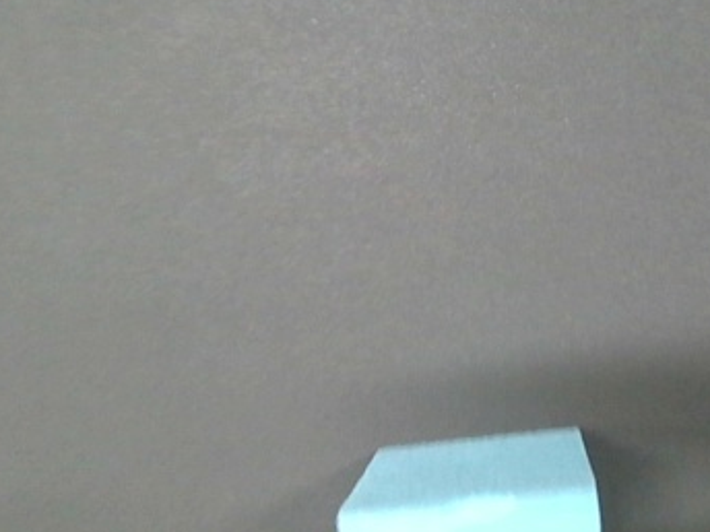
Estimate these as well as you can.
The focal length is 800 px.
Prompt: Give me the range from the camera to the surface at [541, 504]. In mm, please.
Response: 157 millimetres

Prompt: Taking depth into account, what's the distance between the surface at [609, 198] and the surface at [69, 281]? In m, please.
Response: 0.157 metres

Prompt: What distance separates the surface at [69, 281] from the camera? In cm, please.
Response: 24.7 centimetres

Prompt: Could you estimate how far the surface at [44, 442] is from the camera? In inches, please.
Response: 9.8 inches

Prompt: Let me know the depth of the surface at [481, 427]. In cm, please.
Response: 22.3 centimetres

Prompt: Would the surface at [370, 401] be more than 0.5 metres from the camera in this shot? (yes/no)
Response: No

